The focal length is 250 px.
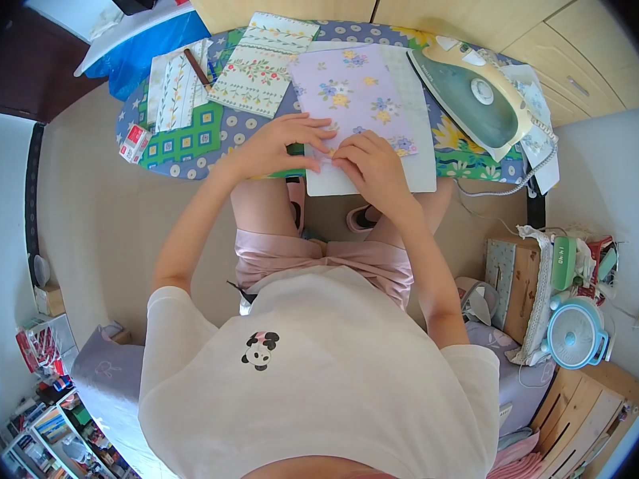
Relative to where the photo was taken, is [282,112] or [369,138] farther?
[282,112]

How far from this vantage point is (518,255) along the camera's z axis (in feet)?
2.126

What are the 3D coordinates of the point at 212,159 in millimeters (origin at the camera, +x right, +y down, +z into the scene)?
(-160, -121, 330)

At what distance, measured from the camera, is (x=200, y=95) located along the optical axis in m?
0.311

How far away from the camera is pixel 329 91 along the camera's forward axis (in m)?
0.327

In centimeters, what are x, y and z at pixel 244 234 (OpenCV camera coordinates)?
(-15.2, -1.1, 48.0)

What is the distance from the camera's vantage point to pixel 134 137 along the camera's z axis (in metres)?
0.289

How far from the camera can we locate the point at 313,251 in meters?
0.593

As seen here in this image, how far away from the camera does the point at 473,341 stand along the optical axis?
70.0 cm

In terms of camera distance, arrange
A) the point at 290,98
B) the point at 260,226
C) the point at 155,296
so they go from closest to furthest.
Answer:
the point at 155,296 → the point at 290,98 → the point at 260,226

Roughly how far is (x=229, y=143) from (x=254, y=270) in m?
0.269

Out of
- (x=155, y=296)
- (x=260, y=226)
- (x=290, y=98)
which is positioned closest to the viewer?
(x=155, y=296)

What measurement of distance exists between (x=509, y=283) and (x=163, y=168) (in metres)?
1.056

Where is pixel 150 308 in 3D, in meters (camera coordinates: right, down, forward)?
(-0.228, 0.092, 0.265)

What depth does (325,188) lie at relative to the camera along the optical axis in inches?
13.86

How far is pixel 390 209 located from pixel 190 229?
268 mm

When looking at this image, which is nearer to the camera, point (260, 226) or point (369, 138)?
point (369, 138)

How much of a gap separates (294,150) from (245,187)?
13.7 cm

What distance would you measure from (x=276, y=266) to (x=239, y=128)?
276mm

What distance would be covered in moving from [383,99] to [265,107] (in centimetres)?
18.2

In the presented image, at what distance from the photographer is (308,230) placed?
820mm

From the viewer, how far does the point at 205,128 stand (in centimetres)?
32.4

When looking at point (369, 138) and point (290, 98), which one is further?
point (290, 98)
